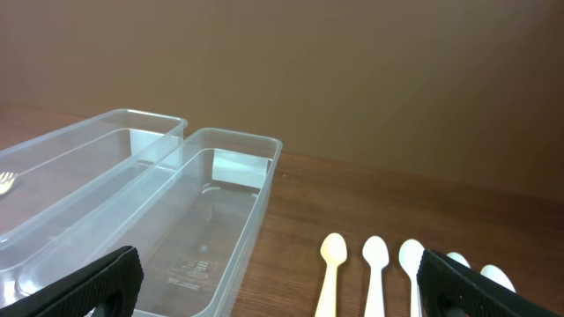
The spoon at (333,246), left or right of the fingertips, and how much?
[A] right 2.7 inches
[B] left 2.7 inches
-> A
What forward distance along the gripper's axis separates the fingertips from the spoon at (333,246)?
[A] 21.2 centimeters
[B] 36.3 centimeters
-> A
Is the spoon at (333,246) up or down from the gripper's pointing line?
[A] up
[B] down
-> B
